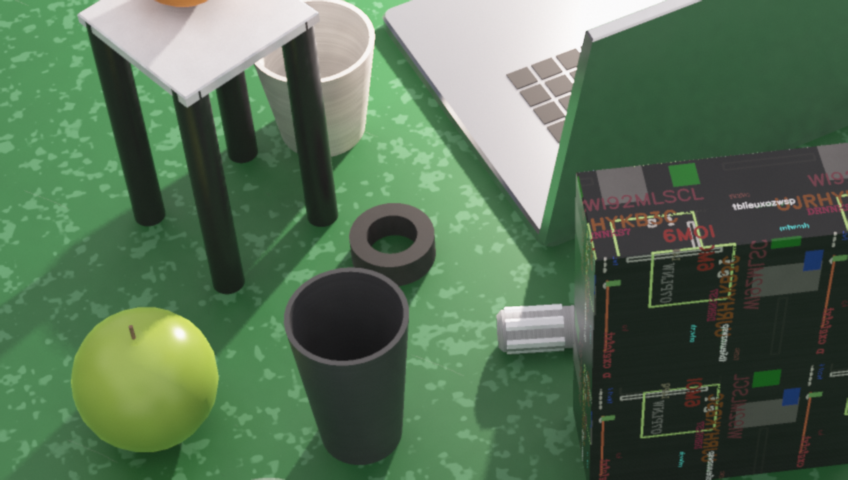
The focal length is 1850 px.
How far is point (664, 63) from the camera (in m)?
1.022
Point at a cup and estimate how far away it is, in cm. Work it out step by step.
Pixel: (349, 332)
Opposite edges: (297, 366), (405, 366)
Size in the image = 405 − 297 = 108 px
Actual size ≈ 5.9 cm
Distance from the camera = focal length × actual size ÷ size in the image = 1850 × 5.9 ÷ 108 = 101.1 cm
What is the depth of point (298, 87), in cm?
109.4
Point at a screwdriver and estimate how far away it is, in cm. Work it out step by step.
Pixel: (535, 328)
Opposite edges: (534, 306), (537, 351)
Size in the image = √((537 − 534)² + (351 − 306)²) = 45 px
Actual size ≈ 2.7 cm
Distance from the camera = focal length × actual size ÷ size in the image = 1850 × 2.7 ÷ 45 = 111.0 cm
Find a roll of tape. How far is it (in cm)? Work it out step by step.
Pixel: (391, 225)
Opposite edges: (350, 244), (434, 244)
Size in the image = 434 − 350 = 84 px
Actual size ≈ 5.2 cm
Distance from the camera = focal length × actual size ÷ size in the image = 1850 × 5.2 ÷ 84 = 114.5 cm
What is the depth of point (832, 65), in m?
1.129
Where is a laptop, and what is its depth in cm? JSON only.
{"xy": [622, 85], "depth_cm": 102.1}
